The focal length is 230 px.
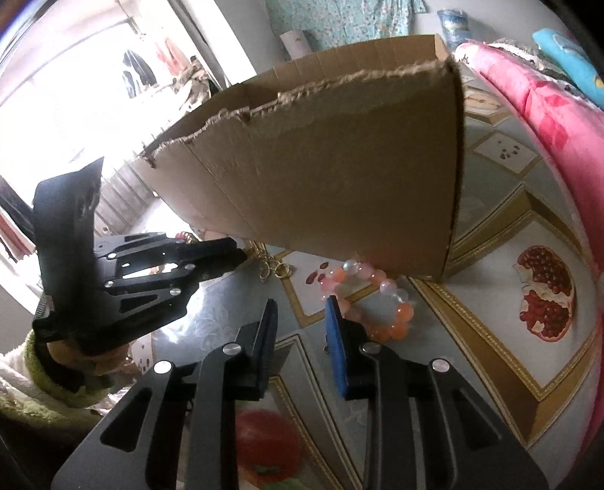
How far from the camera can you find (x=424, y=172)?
2.81 inches

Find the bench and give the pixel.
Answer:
(501, 339)

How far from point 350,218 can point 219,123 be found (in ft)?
0.26

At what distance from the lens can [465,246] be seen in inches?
5.25

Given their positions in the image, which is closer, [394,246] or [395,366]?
[395,366]

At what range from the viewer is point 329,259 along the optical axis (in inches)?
6.75

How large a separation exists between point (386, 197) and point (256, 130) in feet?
0.20

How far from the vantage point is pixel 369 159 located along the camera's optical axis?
0.257 feet

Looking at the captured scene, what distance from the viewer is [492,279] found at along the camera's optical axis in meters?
0.12

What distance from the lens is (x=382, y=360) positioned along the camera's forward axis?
0.232 feet

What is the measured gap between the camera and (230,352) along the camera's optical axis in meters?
0.08

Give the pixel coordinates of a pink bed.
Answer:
(547, 124)

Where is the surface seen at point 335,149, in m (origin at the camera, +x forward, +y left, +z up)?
(0.081, -0.013, 0.038)

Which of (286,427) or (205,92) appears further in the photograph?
(205,92)

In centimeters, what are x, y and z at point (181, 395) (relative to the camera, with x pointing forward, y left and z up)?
(6.3, 4.3, -5.3)

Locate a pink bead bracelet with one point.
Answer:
(377, 302)

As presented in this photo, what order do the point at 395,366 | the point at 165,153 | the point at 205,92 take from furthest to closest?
the point at 205,92
the point at 165,153
the point at 395,366

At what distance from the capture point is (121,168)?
5.805ft

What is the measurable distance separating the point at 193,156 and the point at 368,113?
0.358 feet

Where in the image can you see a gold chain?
(270, 265)

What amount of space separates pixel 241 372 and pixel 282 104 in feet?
0.32
